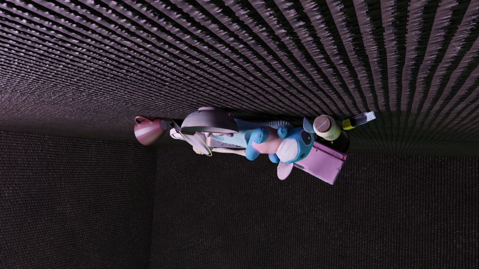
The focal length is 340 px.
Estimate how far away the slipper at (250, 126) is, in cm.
102.1
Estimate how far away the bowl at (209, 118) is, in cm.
85.9
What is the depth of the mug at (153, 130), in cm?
110.8
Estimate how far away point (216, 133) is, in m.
0.937
